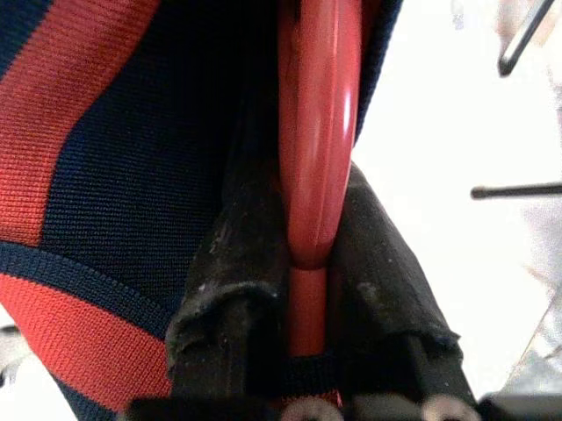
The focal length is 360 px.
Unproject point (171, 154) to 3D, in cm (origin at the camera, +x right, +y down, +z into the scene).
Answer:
(-2.7, -1.3, 8.7)

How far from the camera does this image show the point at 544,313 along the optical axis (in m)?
0.705

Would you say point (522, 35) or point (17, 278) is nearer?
point (17, 278)

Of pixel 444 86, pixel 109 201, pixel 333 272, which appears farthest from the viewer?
pixel 444 86

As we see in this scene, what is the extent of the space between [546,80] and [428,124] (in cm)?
28.4

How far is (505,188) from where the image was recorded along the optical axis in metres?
0.674

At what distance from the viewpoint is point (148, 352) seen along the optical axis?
3.11 inches

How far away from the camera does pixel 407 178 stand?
0.660 m

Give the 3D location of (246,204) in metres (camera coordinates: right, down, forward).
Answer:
(-0.006, 0.000, 0.063)

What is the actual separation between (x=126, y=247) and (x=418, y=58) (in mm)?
716

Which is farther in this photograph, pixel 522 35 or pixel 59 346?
pixel 522 35

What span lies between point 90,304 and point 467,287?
73.9 cm

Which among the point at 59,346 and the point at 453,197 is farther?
the point at 453,197

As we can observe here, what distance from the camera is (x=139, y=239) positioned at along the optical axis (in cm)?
8.3

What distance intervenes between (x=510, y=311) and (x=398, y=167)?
37.0 cm

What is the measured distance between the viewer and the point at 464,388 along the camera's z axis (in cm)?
6.1

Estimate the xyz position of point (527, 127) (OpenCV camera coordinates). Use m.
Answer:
(0.502, -0.159, 0.710)

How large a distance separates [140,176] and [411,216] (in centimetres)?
64.3

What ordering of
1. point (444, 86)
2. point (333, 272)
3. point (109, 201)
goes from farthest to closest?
point (444, 86) > point (109, 201) > point (333, 272)

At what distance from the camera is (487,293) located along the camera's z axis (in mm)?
686

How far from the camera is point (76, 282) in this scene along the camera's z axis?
0.077 meters

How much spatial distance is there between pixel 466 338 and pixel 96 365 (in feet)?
2.486

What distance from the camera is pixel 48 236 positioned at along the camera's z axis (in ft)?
0.252
